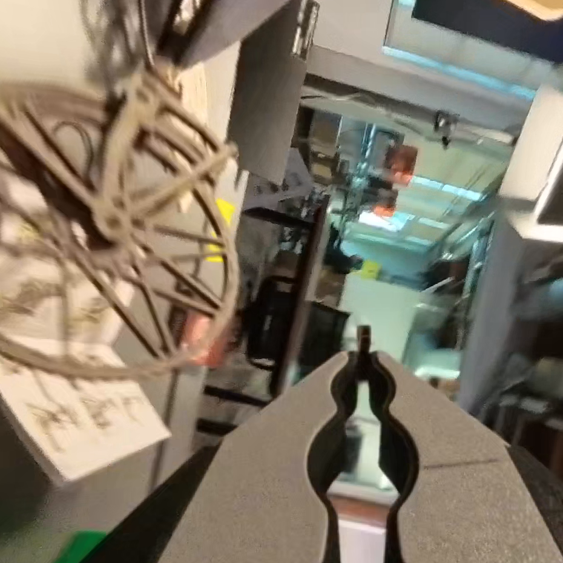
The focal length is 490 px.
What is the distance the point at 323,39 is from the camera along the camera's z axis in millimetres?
5493

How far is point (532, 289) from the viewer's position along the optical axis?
4.737 m

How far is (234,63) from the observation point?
64.7cm

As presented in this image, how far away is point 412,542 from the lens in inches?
2.60

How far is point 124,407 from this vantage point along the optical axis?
35.9cm

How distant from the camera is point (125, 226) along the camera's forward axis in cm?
11.9
